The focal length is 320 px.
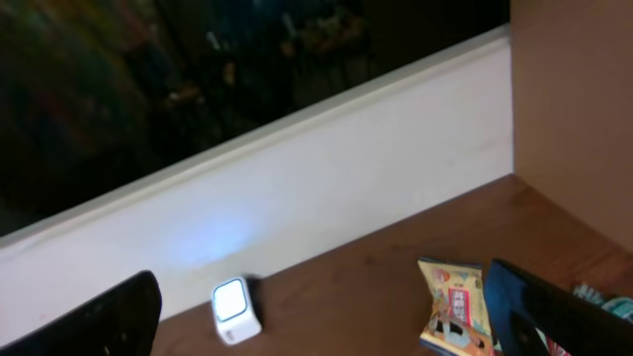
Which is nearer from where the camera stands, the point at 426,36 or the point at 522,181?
the point at 426,36

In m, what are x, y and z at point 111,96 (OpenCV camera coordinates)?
(-0.453, -0.180, 0.713)

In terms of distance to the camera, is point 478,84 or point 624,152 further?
point 478,84

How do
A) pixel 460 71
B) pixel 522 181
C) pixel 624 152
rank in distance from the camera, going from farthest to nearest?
pixel 522 181 → pixel 460 71 → pixel 624 152

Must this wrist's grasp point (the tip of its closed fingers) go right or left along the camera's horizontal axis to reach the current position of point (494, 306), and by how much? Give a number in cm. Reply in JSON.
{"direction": "right", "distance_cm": 4.9}

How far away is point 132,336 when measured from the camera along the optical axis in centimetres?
7.9

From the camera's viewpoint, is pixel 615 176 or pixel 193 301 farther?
pixel 193 301

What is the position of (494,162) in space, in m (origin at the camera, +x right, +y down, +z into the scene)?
(0.472, -0.037, 0.835)

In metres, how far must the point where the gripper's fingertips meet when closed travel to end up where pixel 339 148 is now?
0.625

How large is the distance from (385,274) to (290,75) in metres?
0.521

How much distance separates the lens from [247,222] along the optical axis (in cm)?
75.8

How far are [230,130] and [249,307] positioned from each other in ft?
1.381

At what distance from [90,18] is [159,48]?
134mm

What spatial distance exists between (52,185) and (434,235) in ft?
3.114

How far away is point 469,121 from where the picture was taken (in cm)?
75.0

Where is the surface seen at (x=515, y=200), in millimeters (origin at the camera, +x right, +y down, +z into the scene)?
(505, 59, 796)

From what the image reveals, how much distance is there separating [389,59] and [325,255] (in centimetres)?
52.5

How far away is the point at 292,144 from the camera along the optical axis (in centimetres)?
68.0

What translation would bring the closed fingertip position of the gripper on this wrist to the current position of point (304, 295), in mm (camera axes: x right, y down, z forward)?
(-23, 254, 687)

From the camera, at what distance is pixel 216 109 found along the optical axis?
2.520 ft

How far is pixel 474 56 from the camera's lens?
0.670m

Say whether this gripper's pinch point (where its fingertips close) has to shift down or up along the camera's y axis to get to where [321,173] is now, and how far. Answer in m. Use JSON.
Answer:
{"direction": "up", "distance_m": 0.042}

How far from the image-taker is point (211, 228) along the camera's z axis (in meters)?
0.743

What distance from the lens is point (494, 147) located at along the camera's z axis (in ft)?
2.655

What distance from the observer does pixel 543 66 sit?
2.074 ft

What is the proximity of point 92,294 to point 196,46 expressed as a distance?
63.4 cm

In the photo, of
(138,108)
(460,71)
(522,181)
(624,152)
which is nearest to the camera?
(624,152)
